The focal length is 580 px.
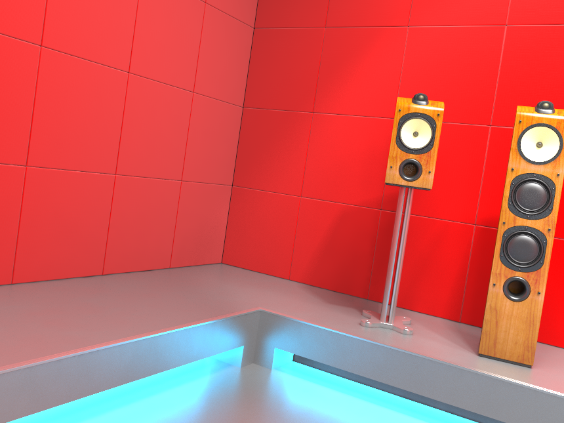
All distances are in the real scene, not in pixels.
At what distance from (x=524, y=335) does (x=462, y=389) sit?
14.1 inches

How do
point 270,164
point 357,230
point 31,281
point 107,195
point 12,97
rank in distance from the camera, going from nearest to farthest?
1. point 12,97
2. point 31,281
3. point 107,195
4. point 357,230
5. point 270,164

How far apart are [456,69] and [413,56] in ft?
0.80

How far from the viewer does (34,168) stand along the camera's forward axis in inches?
95.4

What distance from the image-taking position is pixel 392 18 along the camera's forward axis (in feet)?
10.4

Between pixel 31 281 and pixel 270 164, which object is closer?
pixel 31 281

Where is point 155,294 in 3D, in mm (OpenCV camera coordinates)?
(-569, 375, 2616)

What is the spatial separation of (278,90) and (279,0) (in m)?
0.55

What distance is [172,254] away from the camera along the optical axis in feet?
10.8

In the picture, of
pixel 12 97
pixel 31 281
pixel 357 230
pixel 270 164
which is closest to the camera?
pixel 12 97

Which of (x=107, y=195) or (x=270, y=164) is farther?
(x=270, y=164)

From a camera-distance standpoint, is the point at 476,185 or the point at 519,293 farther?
the point at 476,185

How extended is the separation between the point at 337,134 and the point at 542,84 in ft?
3.54

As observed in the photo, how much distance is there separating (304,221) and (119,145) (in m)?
1.17

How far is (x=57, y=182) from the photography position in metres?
2.54

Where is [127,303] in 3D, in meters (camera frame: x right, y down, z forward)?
(-0.64, 0.38, 2.39)

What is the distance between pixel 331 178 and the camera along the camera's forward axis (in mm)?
3341

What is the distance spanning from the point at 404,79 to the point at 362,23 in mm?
424

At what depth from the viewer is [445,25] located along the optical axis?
303 centimetres

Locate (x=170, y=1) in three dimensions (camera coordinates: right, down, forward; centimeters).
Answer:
(-58, -108, 295)

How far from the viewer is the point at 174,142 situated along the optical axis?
10.3 feet

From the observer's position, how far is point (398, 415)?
7.54ft

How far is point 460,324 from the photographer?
9.66ft
